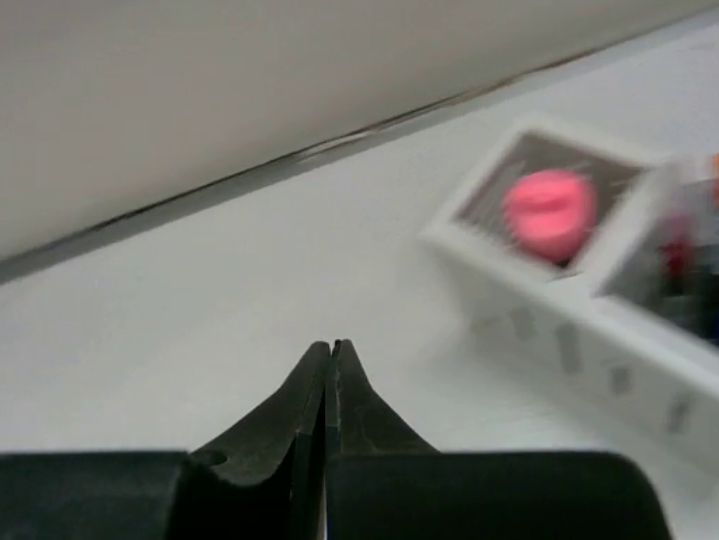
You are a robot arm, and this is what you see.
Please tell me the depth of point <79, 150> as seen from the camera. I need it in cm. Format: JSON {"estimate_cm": 62.0}
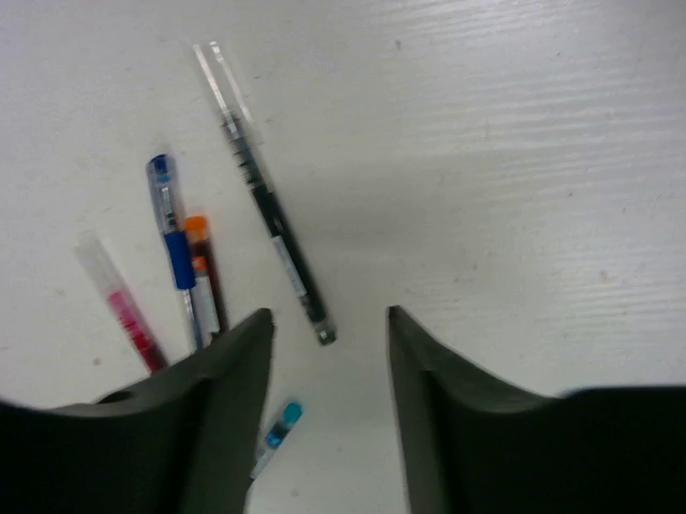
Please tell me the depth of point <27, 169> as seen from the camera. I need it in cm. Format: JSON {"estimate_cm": 21.3}
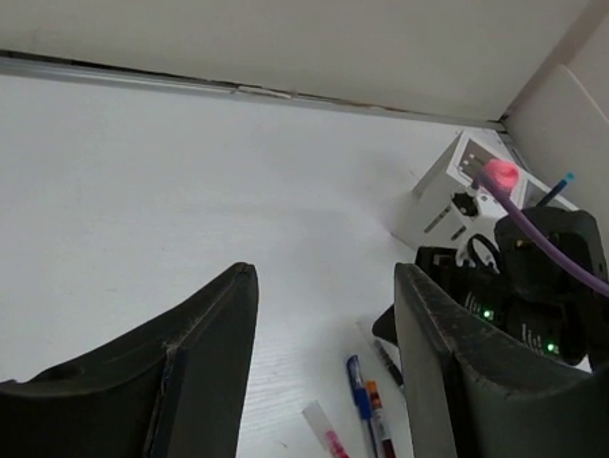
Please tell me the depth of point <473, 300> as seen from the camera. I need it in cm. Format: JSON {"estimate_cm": 44.7}
